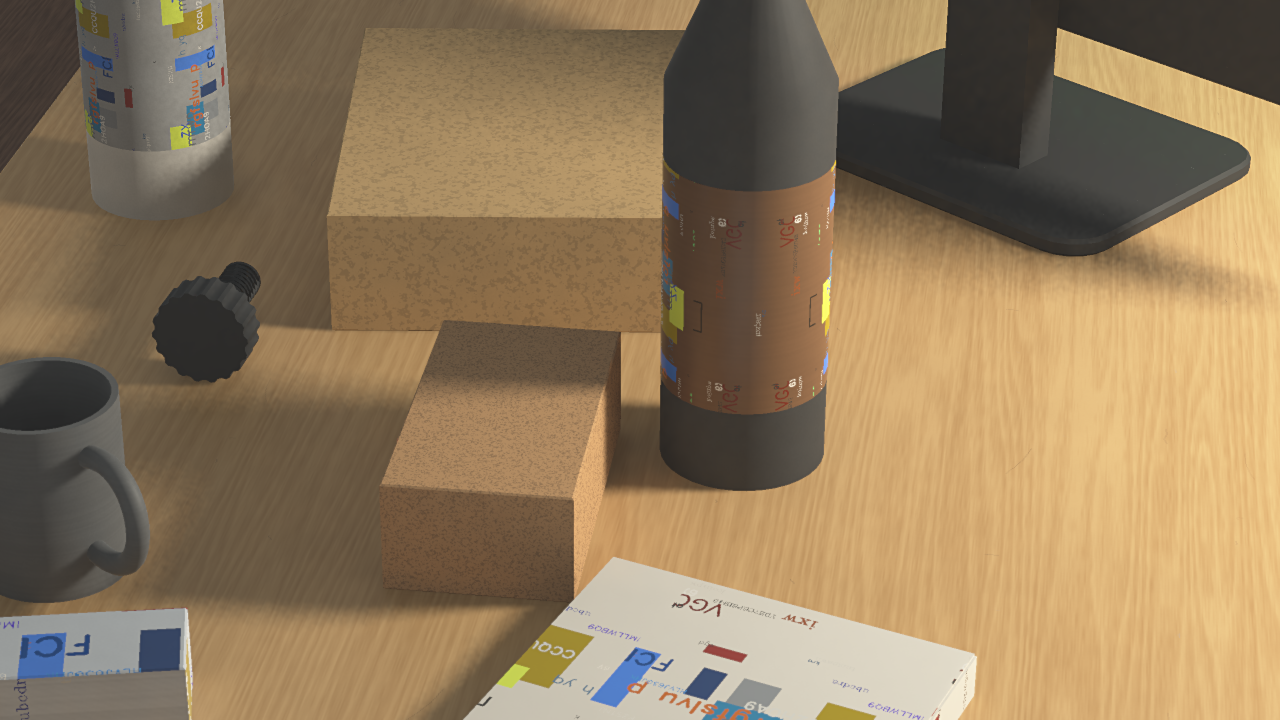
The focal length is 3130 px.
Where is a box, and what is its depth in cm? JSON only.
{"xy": [501, 180], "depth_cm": 154.6}
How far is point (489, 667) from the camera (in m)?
1.29
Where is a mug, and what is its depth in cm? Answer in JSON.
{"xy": [65, 483], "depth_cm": 130.3}
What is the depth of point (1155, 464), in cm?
143.5
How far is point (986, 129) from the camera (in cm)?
169.4
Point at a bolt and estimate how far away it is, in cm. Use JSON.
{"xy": [209, 324], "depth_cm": 148.0}
